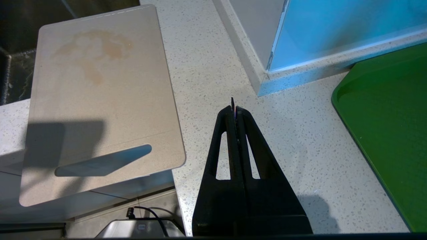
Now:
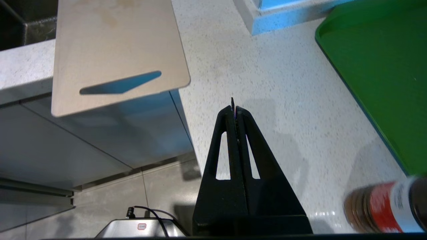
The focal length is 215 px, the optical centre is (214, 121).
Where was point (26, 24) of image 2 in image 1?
[10, 56]
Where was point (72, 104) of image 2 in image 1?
[45, 190]
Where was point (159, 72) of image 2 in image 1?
[149, 147]
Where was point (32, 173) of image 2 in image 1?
[16, 217]
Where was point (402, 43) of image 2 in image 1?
out of view
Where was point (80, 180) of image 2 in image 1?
[73, 213]
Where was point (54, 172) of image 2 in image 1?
[42, 213]
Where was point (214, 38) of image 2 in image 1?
[214, 100]
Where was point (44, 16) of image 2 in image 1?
[28, 47]
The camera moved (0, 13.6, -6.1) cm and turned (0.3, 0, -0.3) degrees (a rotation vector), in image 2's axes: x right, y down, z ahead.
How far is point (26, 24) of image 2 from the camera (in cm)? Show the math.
Match in image 1: (10, 56)
Lens distortion: too large to triangulate
Depth ≈ 77.1 cm
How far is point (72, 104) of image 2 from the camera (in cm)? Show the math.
Match in image 1: (45, 190)
Lens distortion: small
With the camera's turn undone = (45, 190) rotated by (-0.3, 0, 0.3) degrees = (44, 190)
Disparity in y = 190 − 104 = 86 px
Pixels from centre = 190 − 121 = 69 px
Depth = (focal length × move down − pixels from centre × move ahead) / disparity = (215 × 13.6 − 69 × (-6.1)) / 86 = (2924 − (-420.9)) / 86 = 3344.9 / 86 = 38.9 cm
